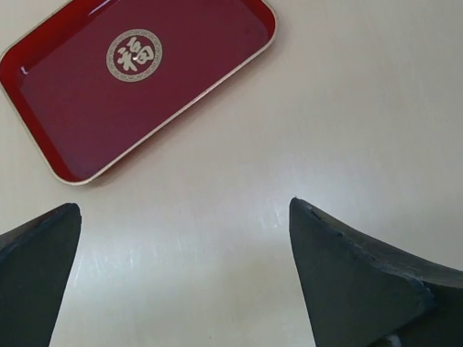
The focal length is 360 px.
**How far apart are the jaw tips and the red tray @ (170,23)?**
roughly 248 mm

